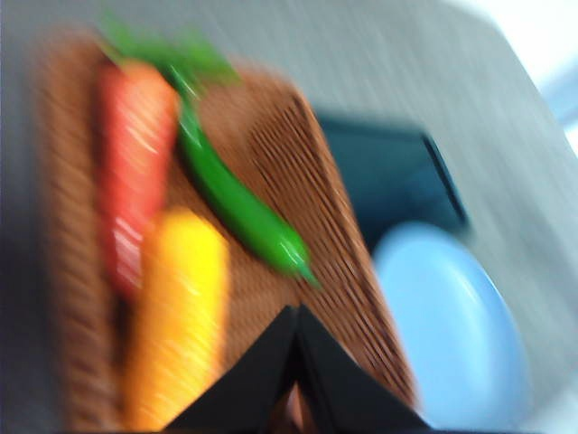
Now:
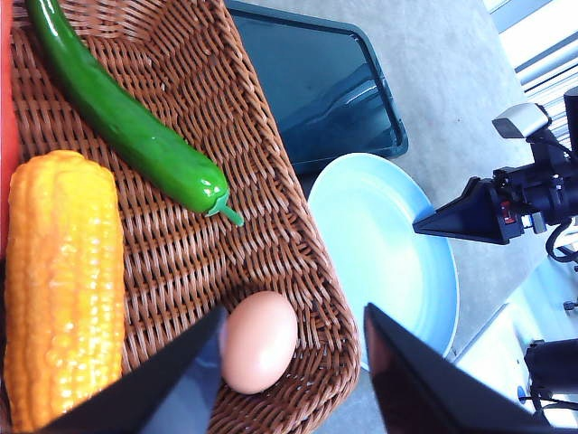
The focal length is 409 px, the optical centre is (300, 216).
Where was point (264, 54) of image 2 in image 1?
[338, 149]
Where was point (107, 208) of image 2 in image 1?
[222, 267]
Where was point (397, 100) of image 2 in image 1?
[458, 185]
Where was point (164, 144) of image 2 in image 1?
[261, 219]
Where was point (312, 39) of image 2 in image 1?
[379, 135]
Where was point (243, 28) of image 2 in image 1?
[321, 129]
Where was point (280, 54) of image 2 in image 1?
[351, 148]
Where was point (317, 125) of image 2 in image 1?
[382, 206]
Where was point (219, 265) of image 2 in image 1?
hidden
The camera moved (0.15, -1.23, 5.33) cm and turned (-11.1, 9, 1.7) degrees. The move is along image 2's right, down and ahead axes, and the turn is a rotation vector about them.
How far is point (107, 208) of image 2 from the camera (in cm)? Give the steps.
In image 1: (222, 267)
Lens distortion: small
Without the rotation = (222, 267) rotated by (11.1, -9, -1.7) degrees = (154, 191)
Disparity in x = 154 - 107 = 47 px
Pixels from centre = 154 - 300 = -146 px
Depth = (focal length · move right - pixels from centre · move ahead) / disparity = (409 · 0.15 - (-146) · 5.33) / 47 = (61.35 - (-778.18)) / 47 = 839.53 / 47 = 17.9 cm
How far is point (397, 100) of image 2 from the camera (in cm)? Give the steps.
In image 1: (458, 185)
Lens distortion: small
Without the rotation = (458, 185) rotated by (11.1, -9, -1.7) degrees = (390, 103)
Disparity in x = 390 - 397 = -7 px, too small to triangulate
Depth ≈ 52.2 cm
